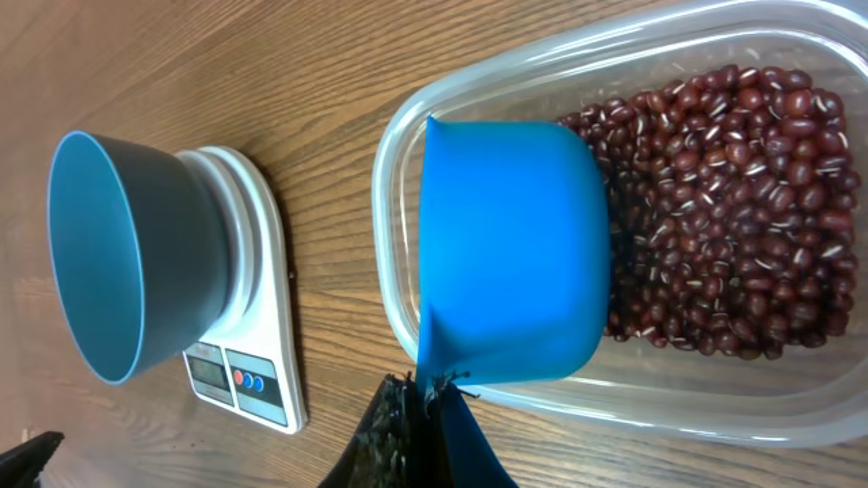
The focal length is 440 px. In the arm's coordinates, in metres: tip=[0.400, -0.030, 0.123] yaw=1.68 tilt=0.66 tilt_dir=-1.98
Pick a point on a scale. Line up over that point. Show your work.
Scale: at (242, 370)
Going straight down, the gripper lands at: (589, 290)
Error right in the picture ≈ -0.261 m
Error up in the picture ≈ -0.099 m
Picture right, in the arm's axes = (cos(yaw), sin(yaw)) = (cos(1.68), sin(1.68)) = (-0.109, 0.994)
Picture up, in the arm's axes = (-sin(yaw), cos(yaw)) = (-0.994, -0.109)
Move = error right × picture right + error up × picture up = -0.261 × (-0.109, 0.994) + (-0.099) × (-0.994, -0.109) = (0.127, -0.249) m
Target = tip + move = (0.400, -0.030) + (0.127, -0.249) = (0.527, -0.279) m
Length of the move = √(0.127² + (-0.249)²) = 0.280 m
Lined up to begin with (within 0.02 m)? 0.280 ≥ 0.02, so no
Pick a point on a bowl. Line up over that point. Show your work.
Bowl: at (796, 414)
Going straight down, the gripper lands at: (589, 290)
Error right in the picture ≈ 0.069 m
Error up in the picture ≈ -0.013 m
Picture right, in the arm's axes = (cos(yaw), sin(yaw)) = (cos(1.68), sin(1.68)) = (-0.109, 0.994)
Picture up, in the arm's axes = (-sin(yaw), cos(yaw)) = (-0.994, -0.109)
Move = error right × picture right + error up × picture up = 0.069 × (-0.109, 0.994) + (-0.013) × (-0.994, -0.109) = (0.005, 0.070) m
Target = tip + move = (0.400, -0.030) + (0.005, 0.070) = (0.405, 0.040) m
Length of the move = √(0.005² + 0.070²) = 0.070 m
Lined up to begin with (within 0.02 m)? 0.070 ≥ 0.02, so no
